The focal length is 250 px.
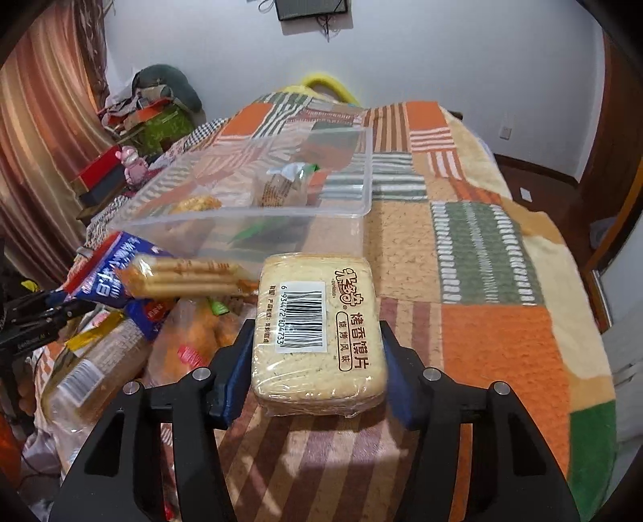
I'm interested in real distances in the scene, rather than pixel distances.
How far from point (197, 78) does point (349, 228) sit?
188.9cm

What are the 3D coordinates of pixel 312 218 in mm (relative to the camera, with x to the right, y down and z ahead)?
(-1, -29, 144)

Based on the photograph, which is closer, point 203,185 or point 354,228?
point 354,228

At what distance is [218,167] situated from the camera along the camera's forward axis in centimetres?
29.8

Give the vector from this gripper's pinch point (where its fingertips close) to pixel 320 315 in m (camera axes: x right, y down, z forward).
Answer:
(0.001, -0.016, -0.027)

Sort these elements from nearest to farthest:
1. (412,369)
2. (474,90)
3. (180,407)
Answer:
1. (180,407)
2. (412,369)
3. (474,90)

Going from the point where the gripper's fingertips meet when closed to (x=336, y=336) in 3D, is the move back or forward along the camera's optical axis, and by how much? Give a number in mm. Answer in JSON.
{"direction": "back", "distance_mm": 32}

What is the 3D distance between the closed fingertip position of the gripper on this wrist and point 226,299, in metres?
0.07

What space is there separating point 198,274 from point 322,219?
0.275 ft

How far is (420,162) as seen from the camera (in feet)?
1.39

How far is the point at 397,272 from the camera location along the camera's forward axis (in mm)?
189

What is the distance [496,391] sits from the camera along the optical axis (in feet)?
0.19

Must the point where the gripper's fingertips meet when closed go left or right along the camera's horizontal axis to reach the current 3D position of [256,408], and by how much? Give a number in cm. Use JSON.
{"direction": "left", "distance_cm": 3.4}

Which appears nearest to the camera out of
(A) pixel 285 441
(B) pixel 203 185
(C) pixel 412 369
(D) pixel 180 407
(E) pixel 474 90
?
(D) pixel 180 407

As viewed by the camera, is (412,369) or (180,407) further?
(412,369)

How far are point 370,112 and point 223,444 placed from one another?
758mm

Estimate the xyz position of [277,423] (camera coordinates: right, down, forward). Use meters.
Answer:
(-0.020, 0.087, 0.118)

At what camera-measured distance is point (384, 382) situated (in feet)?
0.28

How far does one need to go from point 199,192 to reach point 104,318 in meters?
0.24

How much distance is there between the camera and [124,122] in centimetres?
108.3

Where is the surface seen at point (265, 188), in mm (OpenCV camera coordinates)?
(-45, -72, 219)

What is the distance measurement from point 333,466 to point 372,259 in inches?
6.16

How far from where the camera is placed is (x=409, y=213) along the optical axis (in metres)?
0.23

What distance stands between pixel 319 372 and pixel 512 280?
0.18 meters

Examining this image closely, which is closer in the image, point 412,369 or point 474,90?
point 412,369

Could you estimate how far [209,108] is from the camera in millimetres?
1424

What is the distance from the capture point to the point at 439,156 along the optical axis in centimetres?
42.1
